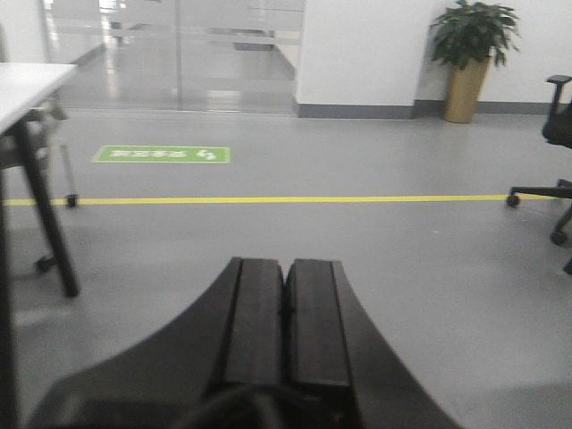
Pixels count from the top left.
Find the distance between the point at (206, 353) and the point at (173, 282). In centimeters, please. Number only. 152.6
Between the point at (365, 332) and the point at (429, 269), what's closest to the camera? point at (365, 332)
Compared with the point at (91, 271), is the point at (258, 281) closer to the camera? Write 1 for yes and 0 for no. 1
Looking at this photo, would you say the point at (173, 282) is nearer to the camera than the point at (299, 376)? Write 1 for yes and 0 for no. 0
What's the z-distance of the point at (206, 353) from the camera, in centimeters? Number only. 8.0
